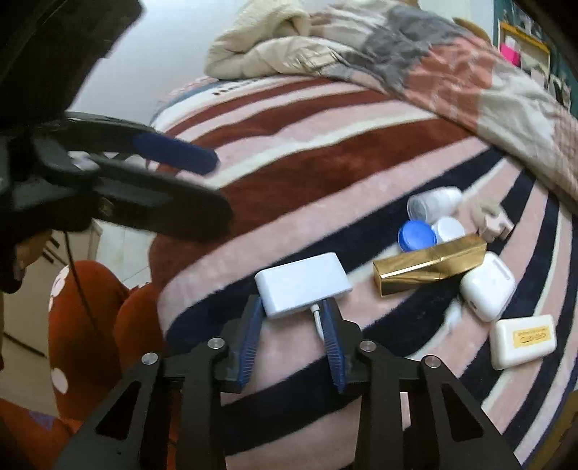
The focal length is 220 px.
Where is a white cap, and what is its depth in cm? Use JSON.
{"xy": [448, 227], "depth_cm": 13.9}
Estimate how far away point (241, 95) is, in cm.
38.2
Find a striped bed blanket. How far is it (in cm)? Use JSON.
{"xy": [307, 144], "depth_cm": 23.1}
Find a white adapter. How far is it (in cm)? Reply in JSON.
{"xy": [302, 285], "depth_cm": 12.2}
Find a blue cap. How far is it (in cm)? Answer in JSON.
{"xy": [417, 235], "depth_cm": 14.0}
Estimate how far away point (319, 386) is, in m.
0.104
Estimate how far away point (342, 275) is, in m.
0.129
